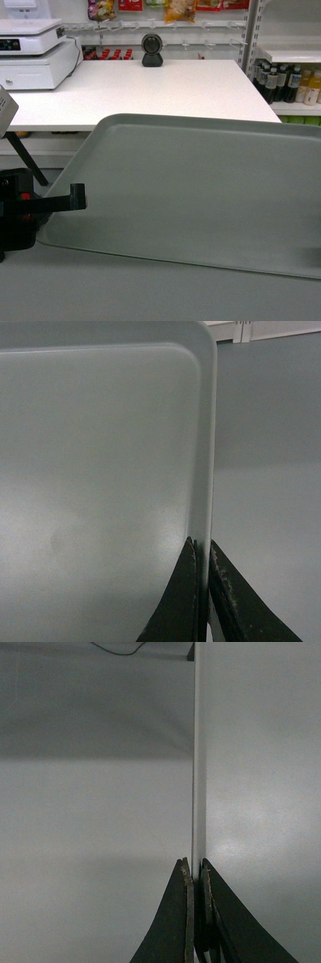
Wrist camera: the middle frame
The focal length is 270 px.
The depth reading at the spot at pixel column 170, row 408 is 13.8 centimeters.
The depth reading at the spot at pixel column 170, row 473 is 12.1 centimeters.
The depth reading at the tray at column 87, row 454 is 13.1 centimeters.
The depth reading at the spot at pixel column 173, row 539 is 10.8 centimeters.
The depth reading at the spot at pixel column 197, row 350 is 14.8 centimeters.
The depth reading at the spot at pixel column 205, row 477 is 10.6 centimeters.
